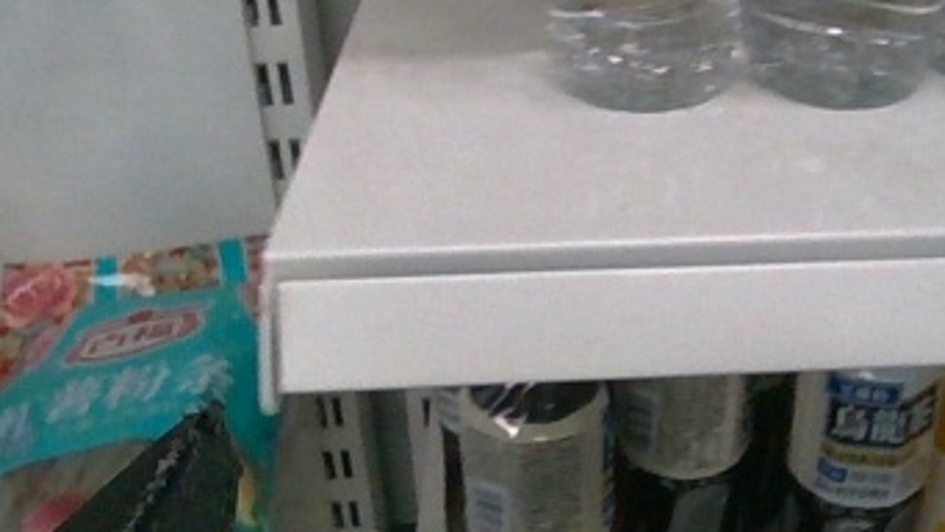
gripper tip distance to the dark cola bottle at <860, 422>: 37cm
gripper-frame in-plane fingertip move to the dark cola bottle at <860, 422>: right 11cm, down 23cm
